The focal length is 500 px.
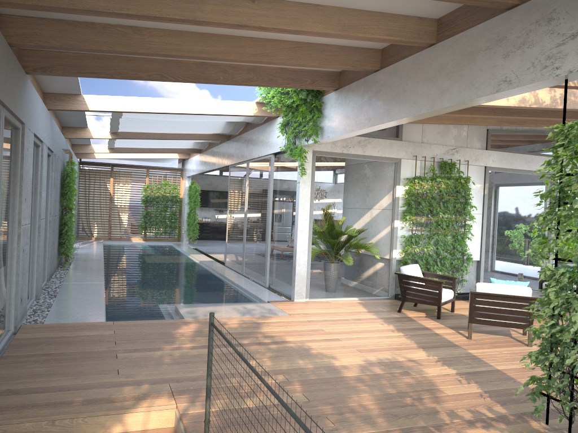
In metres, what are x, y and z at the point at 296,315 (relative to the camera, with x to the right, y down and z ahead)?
(0.11, 1.50, 7.58)

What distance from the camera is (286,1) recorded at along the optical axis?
4654 mm

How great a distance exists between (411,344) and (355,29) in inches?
148

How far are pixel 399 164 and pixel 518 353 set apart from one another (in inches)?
170

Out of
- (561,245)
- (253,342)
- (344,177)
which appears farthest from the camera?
(344,177)

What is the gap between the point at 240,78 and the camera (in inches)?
271

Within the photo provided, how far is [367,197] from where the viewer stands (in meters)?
9.21

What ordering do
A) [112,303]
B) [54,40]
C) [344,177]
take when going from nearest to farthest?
[54,40], [112,303], [344,177]

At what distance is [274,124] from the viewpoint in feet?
33.2

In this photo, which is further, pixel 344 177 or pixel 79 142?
pixel 79 142

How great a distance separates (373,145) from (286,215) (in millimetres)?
2074

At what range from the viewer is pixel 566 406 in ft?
12.1

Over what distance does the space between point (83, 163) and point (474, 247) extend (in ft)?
51.6

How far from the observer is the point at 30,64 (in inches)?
235

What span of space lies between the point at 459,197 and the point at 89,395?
7.66 metres

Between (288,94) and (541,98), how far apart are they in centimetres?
390

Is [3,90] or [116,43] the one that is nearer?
[3,90]

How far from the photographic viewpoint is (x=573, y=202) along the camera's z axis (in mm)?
3642

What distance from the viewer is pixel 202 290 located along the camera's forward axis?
9.95m

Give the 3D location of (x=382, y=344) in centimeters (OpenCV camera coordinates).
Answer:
(114, 157, 613)

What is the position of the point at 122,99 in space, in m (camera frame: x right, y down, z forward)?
(-2.93, -2.07, 8.84)

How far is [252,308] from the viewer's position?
795 cm

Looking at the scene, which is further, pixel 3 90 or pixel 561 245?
pixel 3 90
